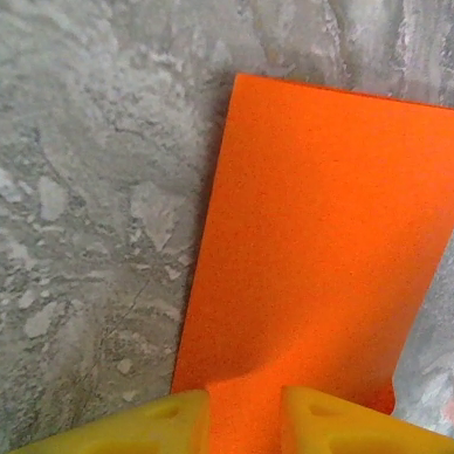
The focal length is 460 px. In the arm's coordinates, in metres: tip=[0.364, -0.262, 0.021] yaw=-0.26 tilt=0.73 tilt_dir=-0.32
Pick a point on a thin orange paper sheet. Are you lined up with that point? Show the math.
Thin orange paper sheet: at (341, 188)
Going straight down, the gripper lands at: (224, 398)
Offset right in the picture ~ 0.029 m
Offset up in the picture ~ 0.040 m
Picture right, in the arm's axes = (cos(yaw), sin(yaw)) = (cos(-0.26), sin(-0.26)) = (0.966, -0.257)
Picture up, in the arm's axes = (-sin(yaw), cos(yaw)) = (0.257, 0.966)
Move = offset right * picture right + offset up * picture up = 0.029 * (0.966, -0.257) + 0.040 * (0.257, 0.966) = (0.038, 0.031) m
Target = tip + move = (0.364, -0.262) + (0.038, 0.031) = (0.402, -0.231) m
Length of the move = sqrt(0.038**2 + 0.031**2) = 0.049 m
Lined up (within 0.02 m)? 0.049 >= 0.02, so no
